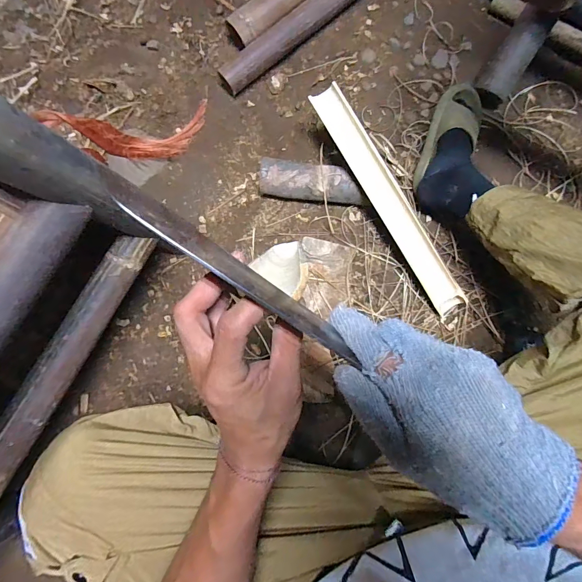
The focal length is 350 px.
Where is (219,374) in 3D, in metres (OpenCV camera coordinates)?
(-0.042, 0.049, 0.233)

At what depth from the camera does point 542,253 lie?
0.465m

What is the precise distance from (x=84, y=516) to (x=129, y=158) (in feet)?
2.064

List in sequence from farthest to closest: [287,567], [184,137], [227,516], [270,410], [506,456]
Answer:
[184,137] → [287,567] → [227,516] → [270,410] → [506,456]

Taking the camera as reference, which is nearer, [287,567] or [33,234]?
[287,567]

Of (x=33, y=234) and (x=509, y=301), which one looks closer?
(x=33, y=234)

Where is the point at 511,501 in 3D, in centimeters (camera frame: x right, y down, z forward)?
(12.2, 11.3, 20.0)

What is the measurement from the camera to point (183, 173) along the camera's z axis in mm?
778

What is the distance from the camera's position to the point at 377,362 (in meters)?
0.221

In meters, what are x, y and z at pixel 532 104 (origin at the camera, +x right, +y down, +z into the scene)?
(0.541, -0.418, 0.698)

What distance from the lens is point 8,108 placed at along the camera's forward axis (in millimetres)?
319

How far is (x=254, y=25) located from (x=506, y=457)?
0.891 m

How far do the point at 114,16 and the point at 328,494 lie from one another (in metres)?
1.086

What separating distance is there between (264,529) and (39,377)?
1.394 feet

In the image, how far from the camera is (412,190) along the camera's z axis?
2.302ft

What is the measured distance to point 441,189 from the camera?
2.026ft

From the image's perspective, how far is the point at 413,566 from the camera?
0.332 meters

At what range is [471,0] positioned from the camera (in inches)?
28.46

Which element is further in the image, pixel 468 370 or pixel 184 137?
pixel 184 137

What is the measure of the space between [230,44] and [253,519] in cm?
92.2

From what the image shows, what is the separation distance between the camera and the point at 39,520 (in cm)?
36.3

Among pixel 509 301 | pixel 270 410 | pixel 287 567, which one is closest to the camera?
pixel 270 410

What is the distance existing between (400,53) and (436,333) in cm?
62.9
